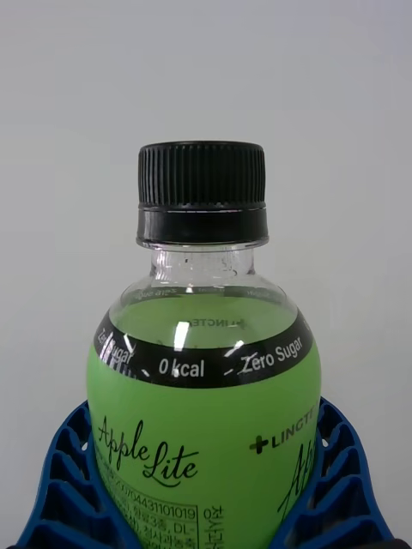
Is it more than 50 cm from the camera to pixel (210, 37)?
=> No.
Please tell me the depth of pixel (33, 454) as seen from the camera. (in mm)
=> Approximately 285 mm.
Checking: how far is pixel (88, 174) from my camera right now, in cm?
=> Approximately 27.0 cm.
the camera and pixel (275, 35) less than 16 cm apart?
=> No.
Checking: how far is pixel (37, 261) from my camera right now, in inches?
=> Approximately 10.6 in.
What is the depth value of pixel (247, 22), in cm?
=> Approximately 26.6 cm.
